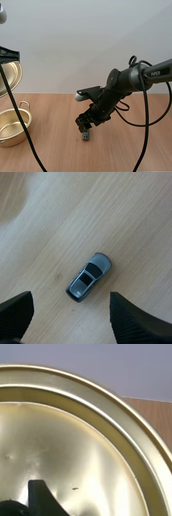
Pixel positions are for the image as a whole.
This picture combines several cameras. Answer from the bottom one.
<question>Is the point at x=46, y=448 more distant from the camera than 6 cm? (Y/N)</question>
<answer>Y</answer>
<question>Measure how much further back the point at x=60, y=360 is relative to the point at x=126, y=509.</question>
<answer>40.9 cm, approximately.</answer>
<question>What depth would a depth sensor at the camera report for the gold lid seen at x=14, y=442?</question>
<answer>Estimated at 14.7 cm.</answer>
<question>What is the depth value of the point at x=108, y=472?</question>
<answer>14.7 cm, roughly.</answer>
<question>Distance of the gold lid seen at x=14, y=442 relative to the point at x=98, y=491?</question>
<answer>approx 4.8 cm</answer>
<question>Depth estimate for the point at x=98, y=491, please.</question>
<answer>14.4 cm or so.</answer>
